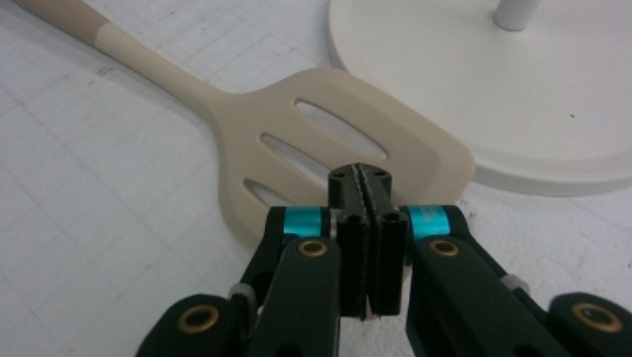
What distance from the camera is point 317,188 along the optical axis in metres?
0.134

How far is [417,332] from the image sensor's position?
0.072 m

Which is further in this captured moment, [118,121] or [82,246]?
[118,121]

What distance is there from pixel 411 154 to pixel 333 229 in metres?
0.059

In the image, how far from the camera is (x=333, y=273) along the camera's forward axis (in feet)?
0.206

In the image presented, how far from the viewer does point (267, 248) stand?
0.080 meters

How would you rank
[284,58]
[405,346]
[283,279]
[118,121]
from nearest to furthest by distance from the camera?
[283,279]
[405,346]
[118,121]
[284,58]

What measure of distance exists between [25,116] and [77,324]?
111 mm

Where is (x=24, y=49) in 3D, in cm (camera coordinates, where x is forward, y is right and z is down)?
(19.2, -16.2, -7.2)

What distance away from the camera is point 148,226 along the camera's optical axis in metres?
0.141

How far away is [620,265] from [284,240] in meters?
0.142

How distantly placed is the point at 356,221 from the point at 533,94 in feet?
0.454

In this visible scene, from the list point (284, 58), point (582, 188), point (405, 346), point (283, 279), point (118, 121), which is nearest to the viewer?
point (283, 279)

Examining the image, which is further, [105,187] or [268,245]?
[105,187]

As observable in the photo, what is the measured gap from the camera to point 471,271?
0.063 meters

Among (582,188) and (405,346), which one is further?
(582,188)

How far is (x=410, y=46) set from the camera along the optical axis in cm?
18.0

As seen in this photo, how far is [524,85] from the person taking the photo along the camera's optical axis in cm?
16.8

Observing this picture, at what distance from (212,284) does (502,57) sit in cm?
17.9

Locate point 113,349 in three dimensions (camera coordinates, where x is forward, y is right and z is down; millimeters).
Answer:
(119, -71, 60)

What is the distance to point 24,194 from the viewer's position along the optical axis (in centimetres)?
14.8

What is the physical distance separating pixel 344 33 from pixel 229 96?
71 millimetres

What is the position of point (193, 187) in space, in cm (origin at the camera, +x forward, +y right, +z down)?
(15.1, -5.4, 0.4)
